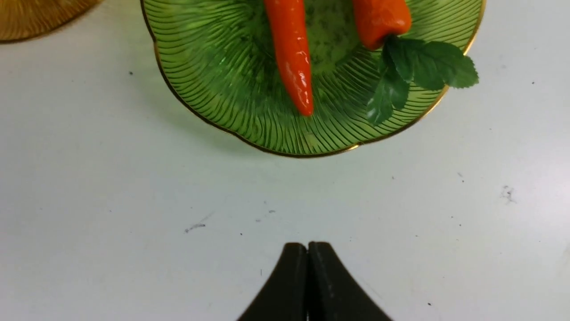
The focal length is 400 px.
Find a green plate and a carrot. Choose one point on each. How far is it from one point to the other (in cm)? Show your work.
Green plate: at (210, 34), depth ≈ 33.5 cm
Carrot: at (287, 47), depth ≈ 30.7 cm
Offset across the image ≈ 6.7 cm
Depth offset = 33.5 − 30.7 = 2.8 cm
Distance = √(offset across the image² + depth offset²) = √(6.7² + 2.8²) = 7.3 cm
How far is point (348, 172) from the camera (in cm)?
33.2
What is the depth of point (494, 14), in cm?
33.4
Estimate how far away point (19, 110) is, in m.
0.343
